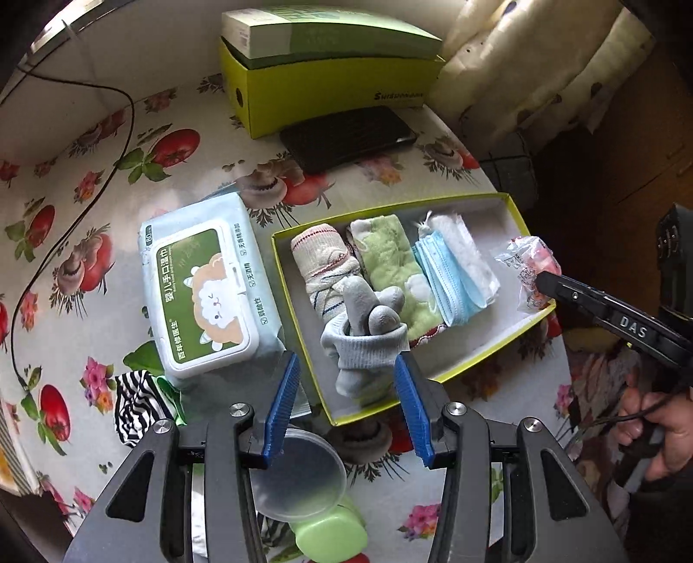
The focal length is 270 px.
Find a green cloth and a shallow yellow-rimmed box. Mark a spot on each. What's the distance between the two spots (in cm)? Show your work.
Green cloth: at (381, 241), depth ~ 20.4 cm
Shallow yellow-rimmed box: at (492, 218), depth ~ 29.1 cm
Gap across the image ~ 16.6 cm
Depth gap = 29.1 - 20.4 = 8.7 cm
Total distance = sqrt(gap across the image**2 + depth gap**2) = sqrt(16.6**2 + 8.7**2) = 18.7 cm
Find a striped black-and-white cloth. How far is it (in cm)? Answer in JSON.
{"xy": [140, 405], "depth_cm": 15.1}
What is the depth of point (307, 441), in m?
0.143
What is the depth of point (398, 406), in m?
0.218
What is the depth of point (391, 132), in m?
0.291
